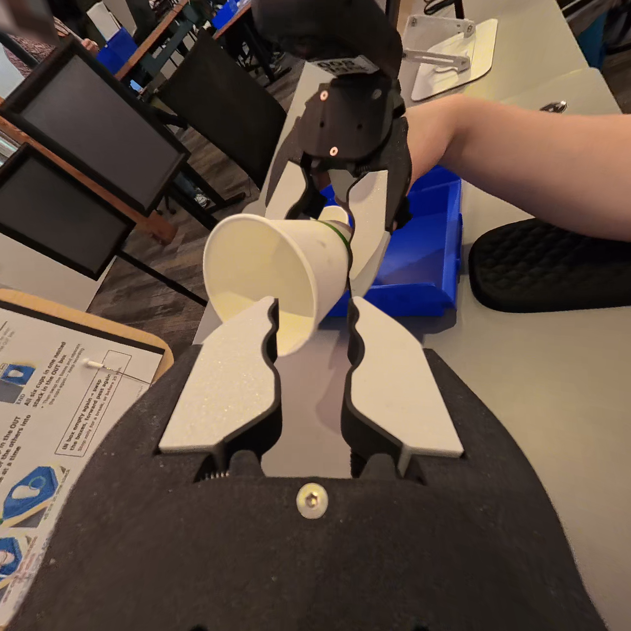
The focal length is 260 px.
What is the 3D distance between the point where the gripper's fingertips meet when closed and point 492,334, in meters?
0.276

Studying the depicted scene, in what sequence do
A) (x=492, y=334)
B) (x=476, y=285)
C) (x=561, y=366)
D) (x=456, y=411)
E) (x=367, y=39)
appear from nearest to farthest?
(x=456, y=411)
(x=367, y=39)
(x=561, y=366)
(x=492, y=334)
(x=476, y=285)

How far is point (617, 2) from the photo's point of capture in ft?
3.983

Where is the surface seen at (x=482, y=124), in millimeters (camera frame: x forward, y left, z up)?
(224, -141, 161)

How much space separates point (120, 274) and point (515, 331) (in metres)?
3.971

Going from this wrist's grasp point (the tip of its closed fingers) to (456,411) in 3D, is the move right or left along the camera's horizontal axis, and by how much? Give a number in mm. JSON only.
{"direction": "right", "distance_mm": 39}

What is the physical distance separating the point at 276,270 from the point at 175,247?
298.5cm

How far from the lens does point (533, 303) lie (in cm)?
29.7

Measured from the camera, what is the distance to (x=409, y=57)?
0.604m

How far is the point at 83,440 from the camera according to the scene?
31.7 cm

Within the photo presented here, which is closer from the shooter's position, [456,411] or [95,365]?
[456,411]

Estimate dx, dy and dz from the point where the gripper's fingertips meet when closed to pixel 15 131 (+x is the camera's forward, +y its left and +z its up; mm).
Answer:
(1771, 2169, 1320)

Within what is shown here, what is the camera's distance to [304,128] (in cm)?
20.0

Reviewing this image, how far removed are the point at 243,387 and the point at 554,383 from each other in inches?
13.04

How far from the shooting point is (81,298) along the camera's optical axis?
324.1 centimetres

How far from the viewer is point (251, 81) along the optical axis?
3.775 feet

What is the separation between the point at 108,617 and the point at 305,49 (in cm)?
20.7

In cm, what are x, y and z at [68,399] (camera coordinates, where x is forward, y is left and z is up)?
(31.9, 29.8, -10.1)

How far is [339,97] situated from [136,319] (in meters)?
2.847

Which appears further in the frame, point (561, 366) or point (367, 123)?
point (561, 366)

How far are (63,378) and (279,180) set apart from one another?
0.349 meters

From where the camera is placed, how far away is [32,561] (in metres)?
0.272

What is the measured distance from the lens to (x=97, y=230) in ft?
2.825

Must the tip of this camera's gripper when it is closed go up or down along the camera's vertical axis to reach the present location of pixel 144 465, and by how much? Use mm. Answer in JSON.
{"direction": "down", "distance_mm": 41}

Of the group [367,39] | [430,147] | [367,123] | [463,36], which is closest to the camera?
[367,39]

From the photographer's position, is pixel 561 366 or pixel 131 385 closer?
pixel 561 366

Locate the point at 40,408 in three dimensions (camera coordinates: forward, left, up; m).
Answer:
(0.304, 0.315, -0.107)
